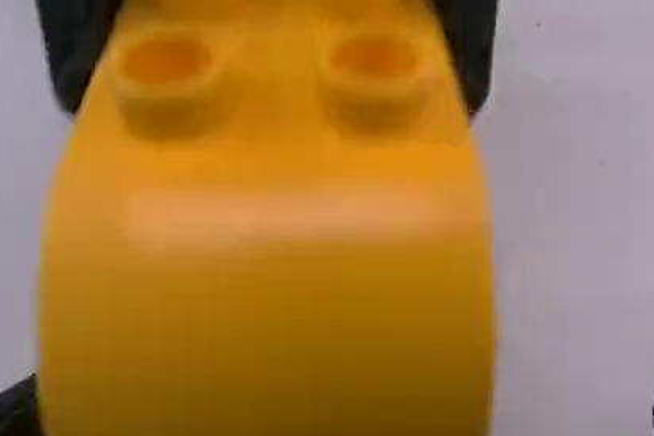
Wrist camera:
[request] Work out how far left or right the curved block near (264, 321) is from the claw. [millimeters] Roughly is fine.
[reply] Best guess: 8 millimeters to the left.
[request] To point my fingers straight at the curved block near (264, 321), up or down in my image?
[reply] Head up to aim at the curved block near (264, 321).
